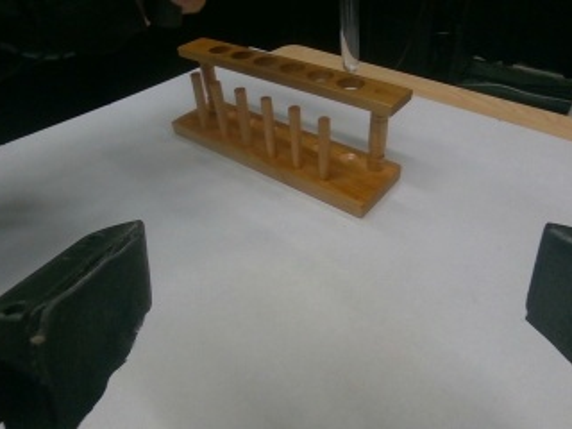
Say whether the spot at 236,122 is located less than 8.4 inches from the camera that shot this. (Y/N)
N

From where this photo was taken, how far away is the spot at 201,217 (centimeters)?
~33.0 centimeters

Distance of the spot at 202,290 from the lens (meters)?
~0.272 meters

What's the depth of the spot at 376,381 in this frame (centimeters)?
~21.6 centimeters

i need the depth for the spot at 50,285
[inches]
~2.5 inches

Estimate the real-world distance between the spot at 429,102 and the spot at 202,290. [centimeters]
~34.8 centimeters

